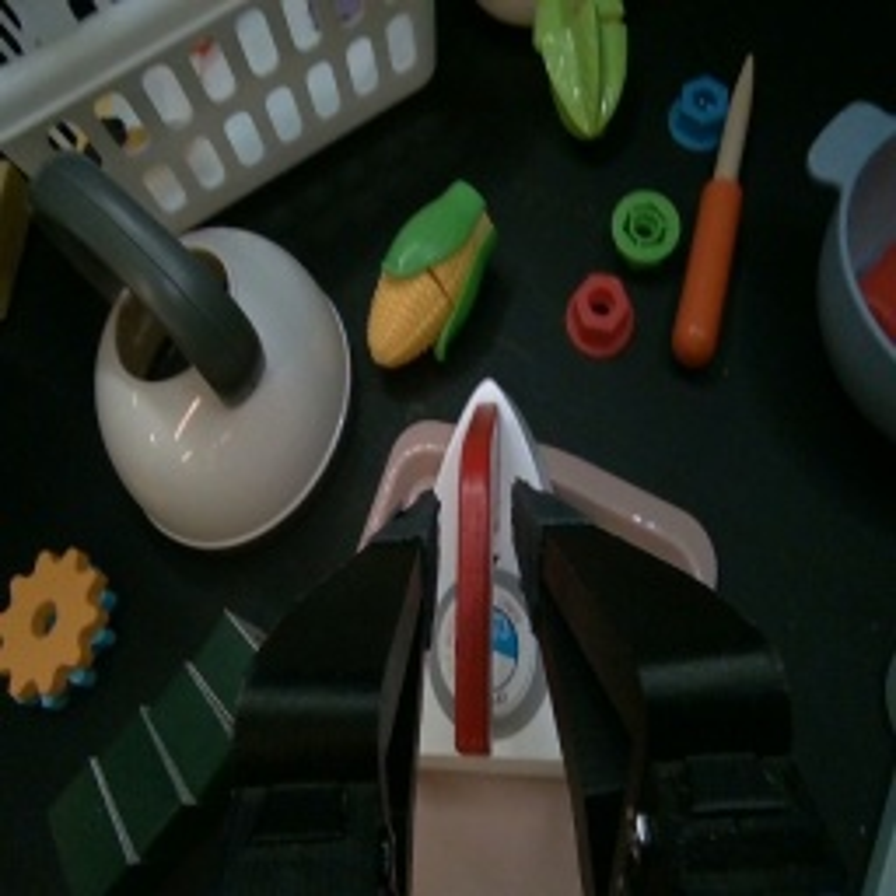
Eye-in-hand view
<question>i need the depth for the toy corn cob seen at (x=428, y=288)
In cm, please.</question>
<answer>~25.9 cm</answer>
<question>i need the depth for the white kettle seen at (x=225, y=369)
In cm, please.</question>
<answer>~20.5 cm</answer>
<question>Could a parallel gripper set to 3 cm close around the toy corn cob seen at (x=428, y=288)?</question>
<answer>No</answer>
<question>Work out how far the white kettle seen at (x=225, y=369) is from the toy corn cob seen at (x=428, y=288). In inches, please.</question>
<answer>~3.8 in</answer>
